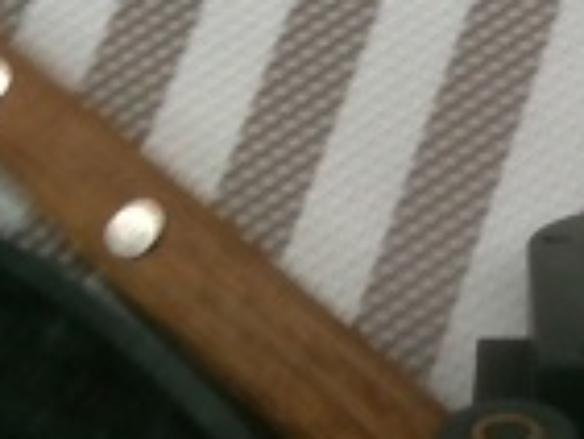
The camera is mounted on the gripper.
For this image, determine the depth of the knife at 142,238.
It's 11.4 centimetres away.
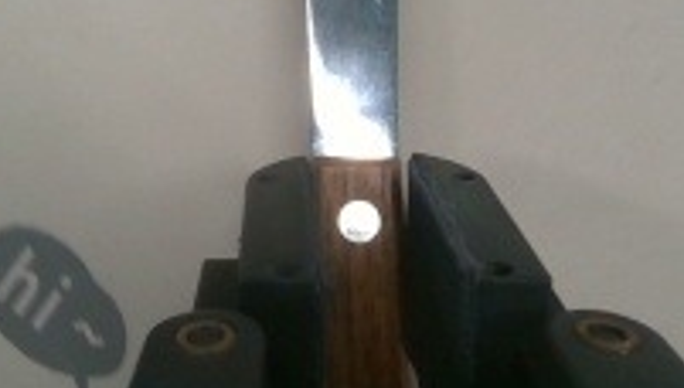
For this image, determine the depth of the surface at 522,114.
It's 12.6 centimetres away.
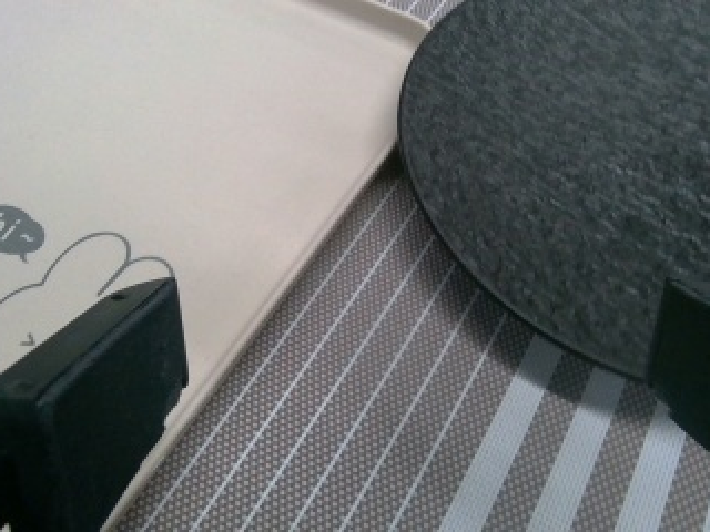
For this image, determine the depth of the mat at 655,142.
It's 19.9 centimetres away.
